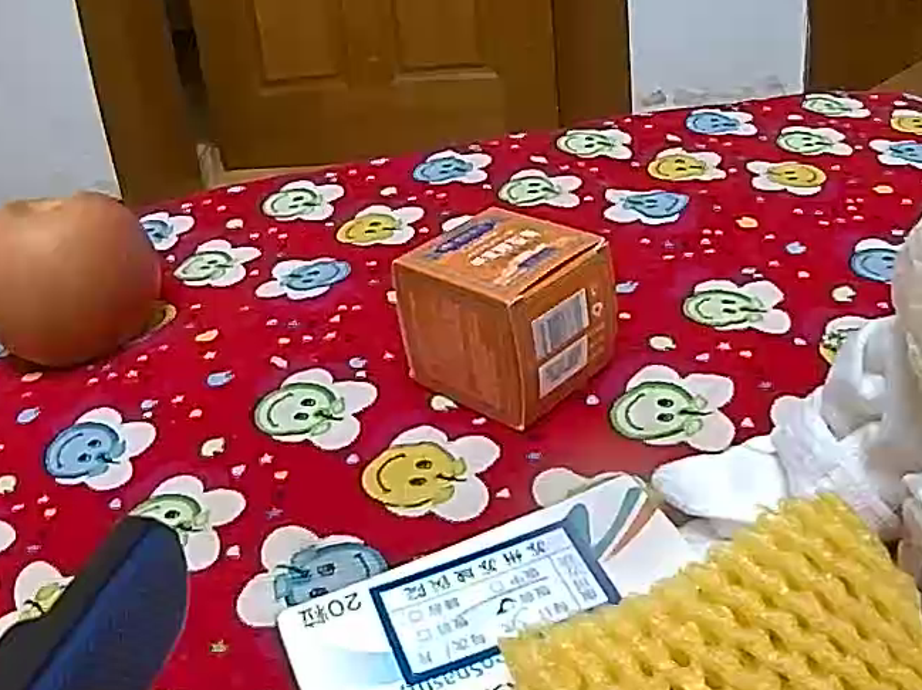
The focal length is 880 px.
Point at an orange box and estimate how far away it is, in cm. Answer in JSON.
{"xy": [503, 315], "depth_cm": 23.1}
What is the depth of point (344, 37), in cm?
175.7
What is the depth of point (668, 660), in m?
0.144
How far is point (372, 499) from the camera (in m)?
0.227
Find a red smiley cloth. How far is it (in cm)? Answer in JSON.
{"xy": [233, 415], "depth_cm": 26.1}
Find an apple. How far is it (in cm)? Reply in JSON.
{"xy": [63, 280], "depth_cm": 27.7}
